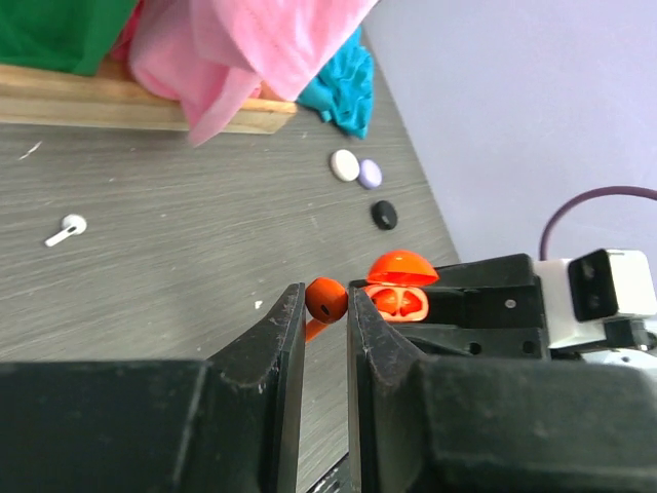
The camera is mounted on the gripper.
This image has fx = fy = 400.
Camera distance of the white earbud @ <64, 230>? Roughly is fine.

31 centimeters.

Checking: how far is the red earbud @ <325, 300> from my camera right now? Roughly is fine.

14 centimeters.

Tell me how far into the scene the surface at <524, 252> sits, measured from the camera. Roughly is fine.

78 centimeters.

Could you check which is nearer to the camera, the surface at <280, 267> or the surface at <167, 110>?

The surface at <167, 110>.

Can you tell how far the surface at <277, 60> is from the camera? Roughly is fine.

19 centimeters.

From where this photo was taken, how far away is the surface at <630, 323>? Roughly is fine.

23 centimeters.

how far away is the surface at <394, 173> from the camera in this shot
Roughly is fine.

74 centimeters.

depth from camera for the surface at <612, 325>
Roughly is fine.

24 centimeters.

